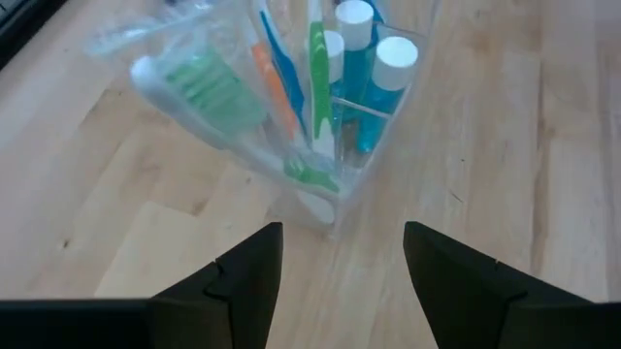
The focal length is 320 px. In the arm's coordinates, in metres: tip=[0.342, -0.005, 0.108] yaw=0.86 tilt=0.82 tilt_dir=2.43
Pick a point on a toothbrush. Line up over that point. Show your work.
Toothbrush: at (320, 131)
Where the gripper would land: (328, 283)
Gap right in the picture ≈ -0.005 m
Gap up in the picture ≈ 0.073 m
Picture right, in the arm's axes = (cos(yaw), sin(yaw)) = (cos(0.86), sin(0.86)) = (0.652, 0.758)
Picture up, in the arm's axes = (-sin(yaw), cos(yaw)) = (-0.758, 0.652)
Move = gap right × picture right + gap up × picture up = -0.005 × (0.652, 0.758) + 0.073 × (-0.758, 0.652) = (-0.059, 0.044) m
Target = tip + move = (0.342, -0.005) + (-0.059, 0.044) = (0.283, 0.039) m
Length of the move = √((-0.059)² + 0.044²) = 0.074 m
Already lined up (within 0.02 m)? 0.074 ≥ 0.02, so no
